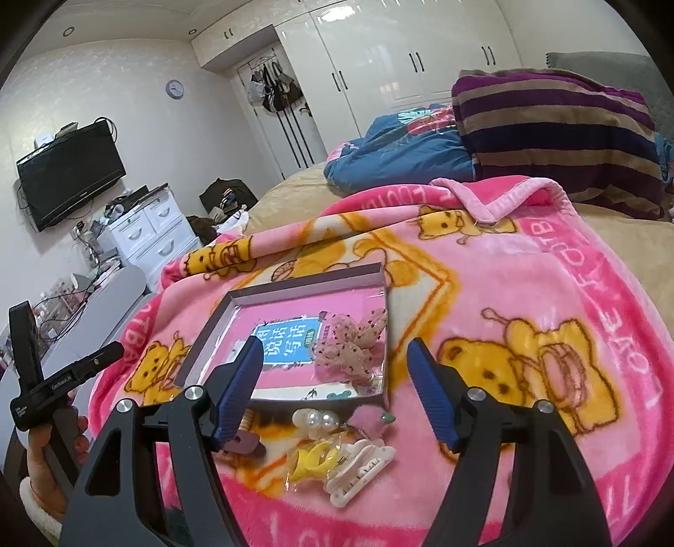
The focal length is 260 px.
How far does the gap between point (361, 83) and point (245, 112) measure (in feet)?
5.527

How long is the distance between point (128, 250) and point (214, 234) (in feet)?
2.096

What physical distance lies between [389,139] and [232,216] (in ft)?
5.011

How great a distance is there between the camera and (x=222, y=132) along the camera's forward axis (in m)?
2.391

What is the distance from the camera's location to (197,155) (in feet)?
6.662

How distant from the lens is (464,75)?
0.442 meters

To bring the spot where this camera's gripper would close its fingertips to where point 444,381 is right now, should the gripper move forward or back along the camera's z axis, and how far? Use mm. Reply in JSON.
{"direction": "back", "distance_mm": 45}

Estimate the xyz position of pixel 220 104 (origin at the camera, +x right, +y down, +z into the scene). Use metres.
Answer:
(-1.363, -2.042, 2.318)

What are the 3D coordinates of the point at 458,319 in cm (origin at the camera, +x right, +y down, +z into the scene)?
(15.7, 5.4, 30.2)

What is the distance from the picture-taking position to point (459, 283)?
1.143ft

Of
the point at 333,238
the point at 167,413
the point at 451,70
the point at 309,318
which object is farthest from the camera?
the point at 451,70

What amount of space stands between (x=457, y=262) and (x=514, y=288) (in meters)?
0.111

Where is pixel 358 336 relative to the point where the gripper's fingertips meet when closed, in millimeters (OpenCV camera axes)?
(25, 31, 162)

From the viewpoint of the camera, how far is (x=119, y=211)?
3.634 ft

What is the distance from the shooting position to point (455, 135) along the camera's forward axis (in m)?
0.540

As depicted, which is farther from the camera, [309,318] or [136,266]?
[136,266]

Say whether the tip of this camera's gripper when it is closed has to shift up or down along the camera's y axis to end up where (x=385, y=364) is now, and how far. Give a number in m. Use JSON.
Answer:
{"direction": "down", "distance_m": 0.051}

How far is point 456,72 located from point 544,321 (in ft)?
8.787

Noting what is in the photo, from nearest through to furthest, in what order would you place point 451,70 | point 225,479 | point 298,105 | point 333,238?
point 225,479, point 333,238, point 451,70, point 298,105

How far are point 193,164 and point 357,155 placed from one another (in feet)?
6.574

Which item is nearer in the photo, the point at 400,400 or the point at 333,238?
the point at 400,400

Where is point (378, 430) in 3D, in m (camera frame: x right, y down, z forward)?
(0.039, 0.138, 0.202)

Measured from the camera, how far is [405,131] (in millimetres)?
619

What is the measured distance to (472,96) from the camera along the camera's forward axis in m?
0.433

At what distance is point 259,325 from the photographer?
16.70 inches

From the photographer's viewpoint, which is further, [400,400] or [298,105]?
[298,105]

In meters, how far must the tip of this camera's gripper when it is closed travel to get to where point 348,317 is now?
0.204
